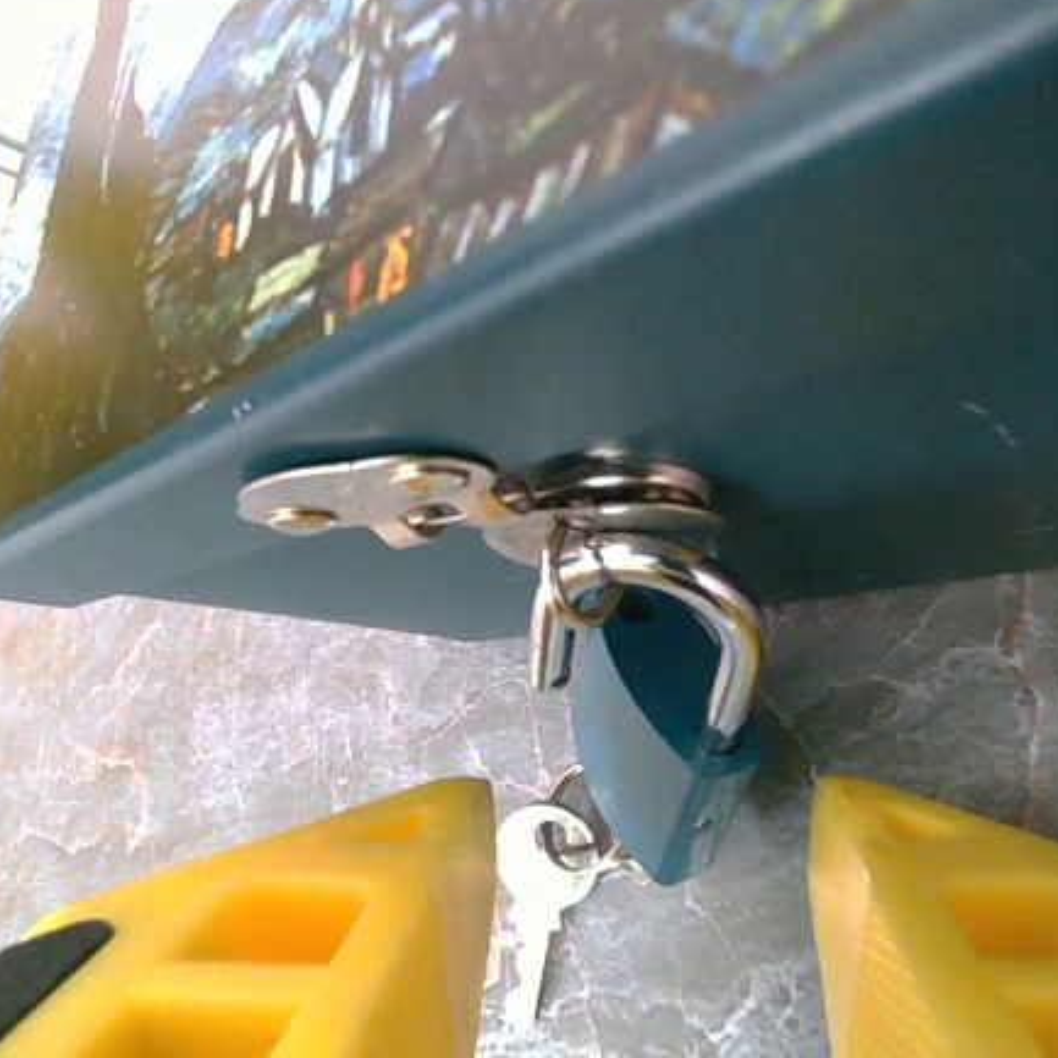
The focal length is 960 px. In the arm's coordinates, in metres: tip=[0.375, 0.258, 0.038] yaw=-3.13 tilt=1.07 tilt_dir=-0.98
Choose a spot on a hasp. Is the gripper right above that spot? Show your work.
Hasp: at (389, 489)
Going straight down, the gripper lands at: (676, 823)
Offset right in the image ≈ 0.008 m, after correcting for the viewing angle (in raw pixels, the point is left of the landing spot)
Offset up in the image ≈ 0.023 m
Image right, in the arm's axes = (cos(yaw), sin(yaw)) = (cos(-3.13), sin(-3.13)) = (-1.000, -0.012)
Image up, in the arm's axes = (-sin(yaw), cos(yaw)) = (0.012, -1.000)
Move = offset right × image right + offset up × image up = 0.008 × (-1.000, -0.012) + 0.023 × (0.012, -1.000) = (-0.008, -0.023) m
New position = tip + move = (0.375, 0.258) + (-0.008, -0.023) = (0.367, 0.235) m
Distance to move = √((-0.008)² + (-0.023)²) = 0.024 m
Lined up (within 0.02 m)? 0.024 ≥ 0.02, so no
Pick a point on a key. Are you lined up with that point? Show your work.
Key: at (524, 910)
Going straight down, the gripper lands at: (676, 823)
Offset right in the image ≈ -0.047 m
Offset up in the image ≈ -0.011 m
Image right, in the arm's axes = (cos(yaw), sin(yaw)) = (cos(-3.13), sin(-3.13)) = (-1.000, -0.012)
Image up, in the arm's axes = (-sin(yaw), cos(yaw)) = (0.012, -1.000)
Move = offset right × image right + offset up × image up = -0.047 × (-1.000, -0.012) + (-0.011) × (0.012, -1.000) = (0.047, 0.012) m
New position = tip + move = (0.375, 0.258) + (0.047, 0.012) = (0.422, 0.270) m
Distance to move = √(0.047² + 0.012²) = 0.049 m
Lined up (within 0.02 m)? 0.049 ≥ 0.02, so no
